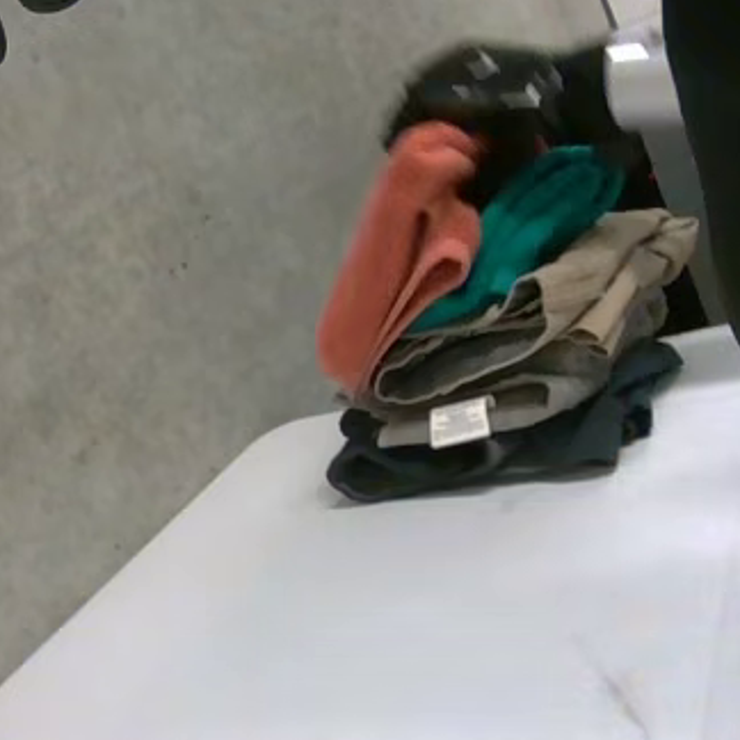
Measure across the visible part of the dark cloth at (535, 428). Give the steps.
Real span: about 24.7 cm
Endpoints: (327, 477), (649, 402)
Span in pixels = sqrt((649 - 327)^2 + (477 - 402)^2) = 331 px
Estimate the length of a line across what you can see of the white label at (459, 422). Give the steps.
Real span: about 4.1 cm
Endpoints: (431, 429), (486, 417)
Span in pixels = sqrt((486 - 431)^2 + (429 - 417)^2) = 56 px
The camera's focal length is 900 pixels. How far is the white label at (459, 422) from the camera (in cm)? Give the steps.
Distance = focal length * real span / span in pixels = 900 * 4.1 / 56 = 65.9 cm
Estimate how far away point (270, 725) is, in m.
0.494
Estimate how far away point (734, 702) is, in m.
0.374
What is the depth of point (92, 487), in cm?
81.9
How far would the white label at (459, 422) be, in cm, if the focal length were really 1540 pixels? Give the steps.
Distance = focal length * real span / span in pixels = 1540 * 4.1 / 56 = 112.7 cm
